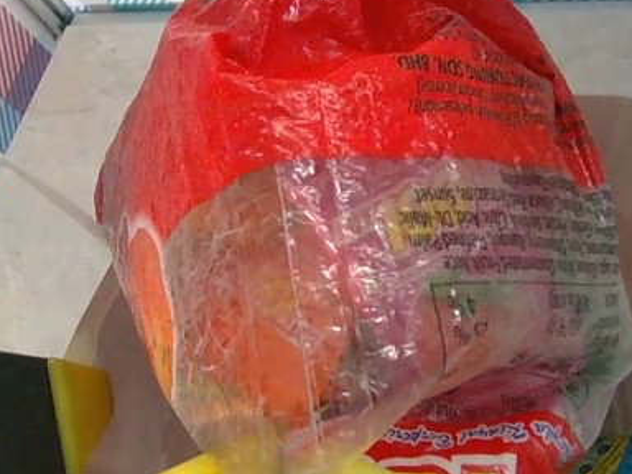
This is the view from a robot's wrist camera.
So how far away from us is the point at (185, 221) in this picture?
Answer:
About 8.6 centimetres
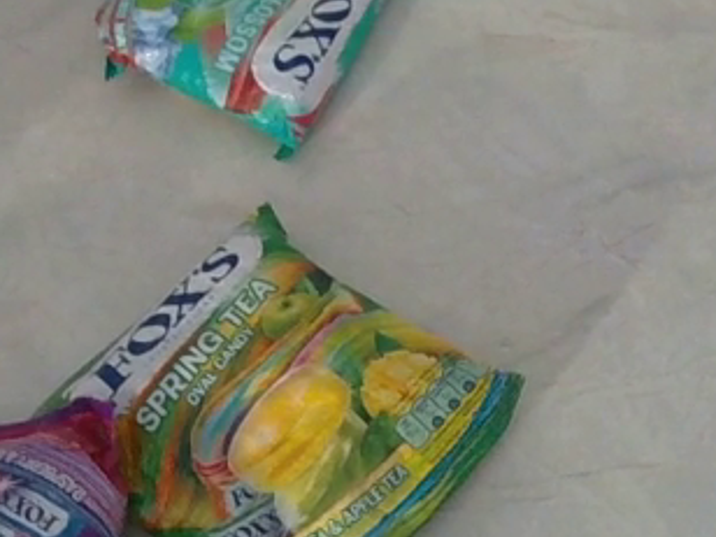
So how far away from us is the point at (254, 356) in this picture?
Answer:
About 33.1 centimetres
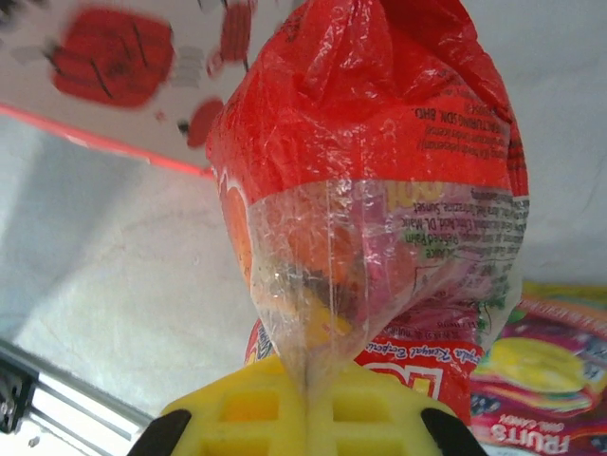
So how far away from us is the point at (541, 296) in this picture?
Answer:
About 25.0 centimetres
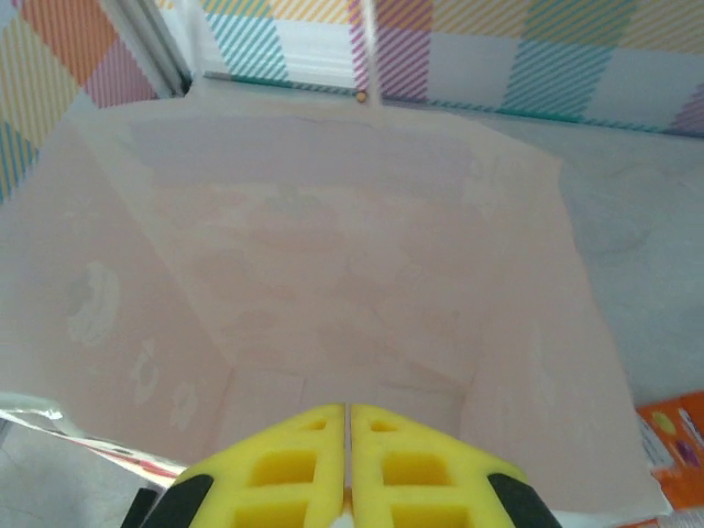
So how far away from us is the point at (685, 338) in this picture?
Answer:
About 36.1 centimetres
